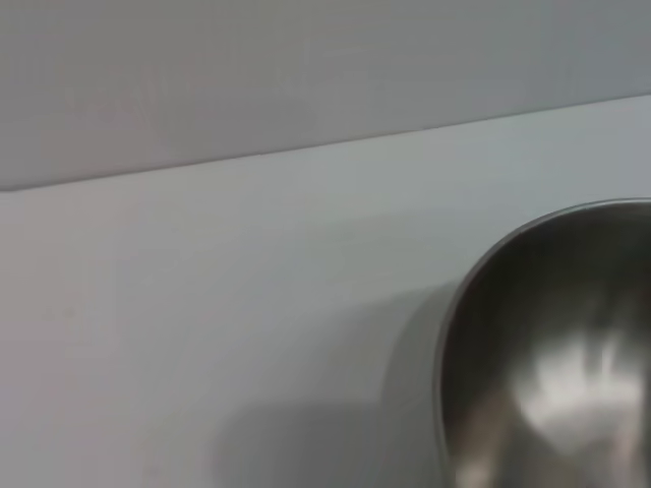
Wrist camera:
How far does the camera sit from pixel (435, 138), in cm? 45.2 cm
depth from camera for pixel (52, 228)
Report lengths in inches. 15.7 in
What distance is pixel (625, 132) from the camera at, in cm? 45.8 cm
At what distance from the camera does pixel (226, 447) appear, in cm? 31.3 cm
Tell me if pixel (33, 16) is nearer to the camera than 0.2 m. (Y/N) N
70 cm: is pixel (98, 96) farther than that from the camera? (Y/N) N
